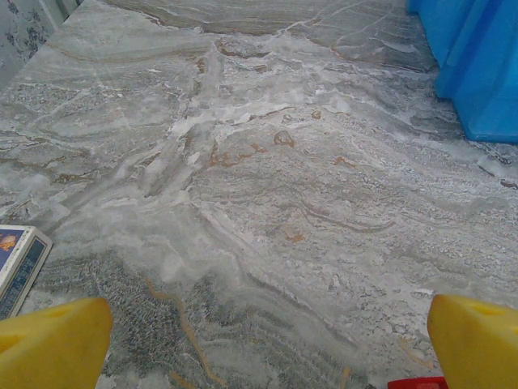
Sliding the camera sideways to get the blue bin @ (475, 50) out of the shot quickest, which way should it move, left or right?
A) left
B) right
A) left
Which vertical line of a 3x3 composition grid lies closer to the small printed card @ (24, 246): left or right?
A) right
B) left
B) left
